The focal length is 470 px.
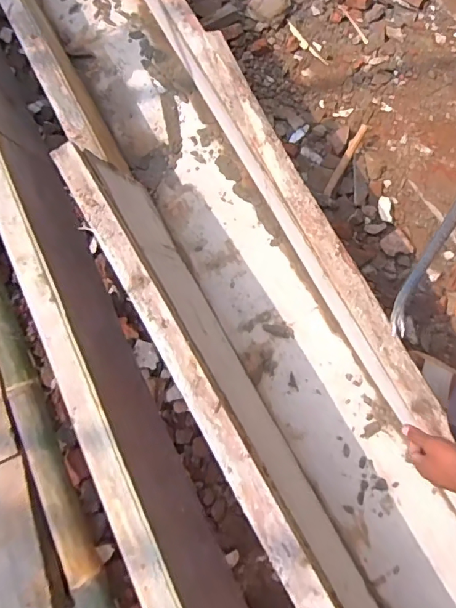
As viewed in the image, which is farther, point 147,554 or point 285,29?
point 285,29

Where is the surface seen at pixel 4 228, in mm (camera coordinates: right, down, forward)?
(-523, -199, 1239)

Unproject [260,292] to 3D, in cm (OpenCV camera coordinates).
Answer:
(10.5, -4.6, 140.9)

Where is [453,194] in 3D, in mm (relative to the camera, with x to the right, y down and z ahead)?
(710, -341, 1348)

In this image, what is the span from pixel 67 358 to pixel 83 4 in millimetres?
1186

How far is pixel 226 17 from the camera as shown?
157.9 cm

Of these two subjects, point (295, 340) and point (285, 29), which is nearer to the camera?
point (295, 340)

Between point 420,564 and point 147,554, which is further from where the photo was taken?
point 420,564

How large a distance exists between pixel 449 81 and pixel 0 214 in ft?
4.729

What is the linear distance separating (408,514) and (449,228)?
901 mm

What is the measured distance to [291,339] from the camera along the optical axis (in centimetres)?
137.1

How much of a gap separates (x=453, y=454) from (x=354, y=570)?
0.756 metres

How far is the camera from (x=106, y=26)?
4.988 ft

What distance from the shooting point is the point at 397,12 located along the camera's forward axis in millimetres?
1506

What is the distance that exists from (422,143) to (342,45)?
1.650ft

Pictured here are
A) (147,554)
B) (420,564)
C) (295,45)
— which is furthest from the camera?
(295,45)

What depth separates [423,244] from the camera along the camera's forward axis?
54.35 inches

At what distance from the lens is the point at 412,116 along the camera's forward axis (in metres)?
1.437

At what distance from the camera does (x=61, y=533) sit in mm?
1383

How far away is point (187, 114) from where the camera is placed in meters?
1.477

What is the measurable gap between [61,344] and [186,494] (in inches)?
21.42

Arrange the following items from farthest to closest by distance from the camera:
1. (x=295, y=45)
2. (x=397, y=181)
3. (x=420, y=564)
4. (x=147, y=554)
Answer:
(x=295, y=45), (x=397, y=181), (x=420, y=564), (x=147, y=554)

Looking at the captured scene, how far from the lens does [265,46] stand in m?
1.584
